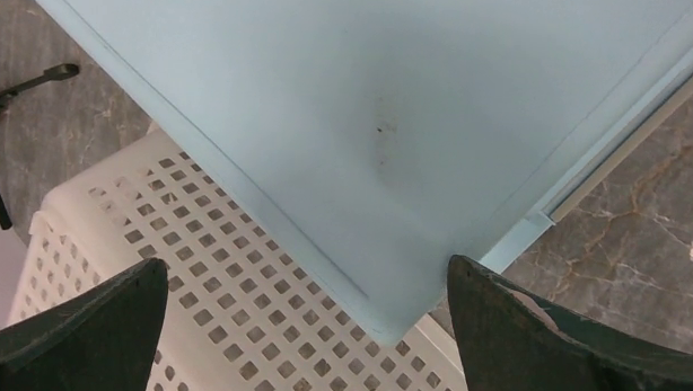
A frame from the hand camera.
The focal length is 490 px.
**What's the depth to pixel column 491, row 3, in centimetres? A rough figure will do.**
Roughly 13 cm from the viewpoint.

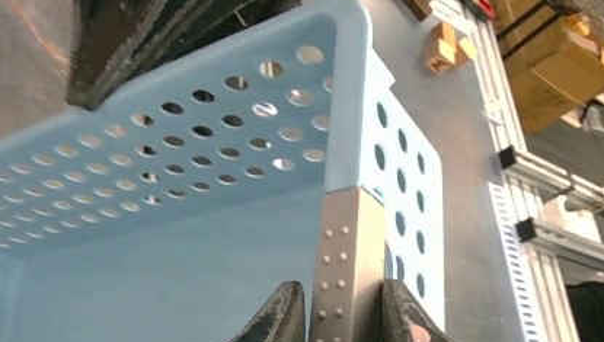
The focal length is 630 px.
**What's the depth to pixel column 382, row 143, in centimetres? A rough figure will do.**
Roughly 17 cm from the viewpoint.

